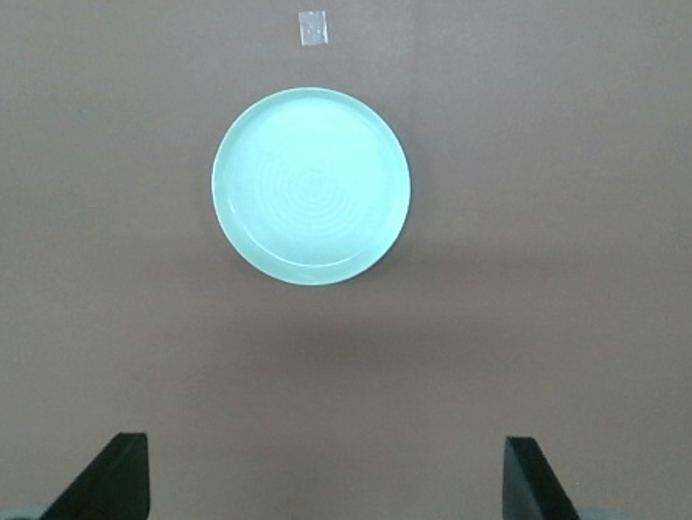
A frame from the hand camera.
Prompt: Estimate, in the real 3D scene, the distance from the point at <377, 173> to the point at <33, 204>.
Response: about 33.7 cm

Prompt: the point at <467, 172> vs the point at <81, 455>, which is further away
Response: the point at <81, 455>

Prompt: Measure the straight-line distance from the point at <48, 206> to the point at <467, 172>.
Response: about 40.7 cm

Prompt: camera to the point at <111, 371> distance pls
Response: about 63.0 cm

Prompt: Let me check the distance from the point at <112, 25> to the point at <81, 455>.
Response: about 43.9 cm

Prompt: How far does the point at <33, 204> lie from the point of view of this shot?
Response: about 59.4 cm

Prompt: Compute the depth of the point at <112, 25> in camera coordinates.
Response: about 55.0 cm

